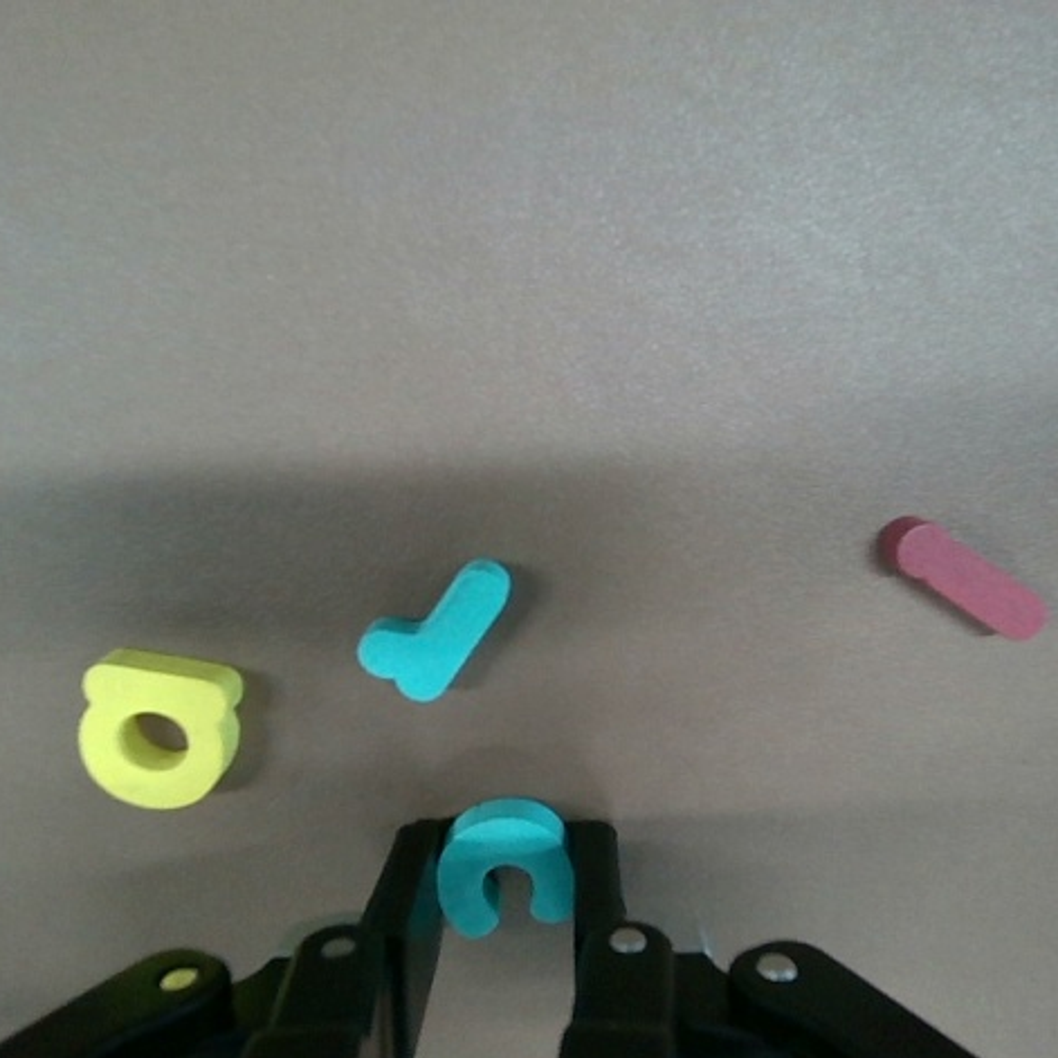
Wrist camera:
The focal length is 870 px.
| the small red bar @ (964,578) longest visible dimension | 3 cm. |
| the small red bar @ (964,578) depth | 14 cm. |
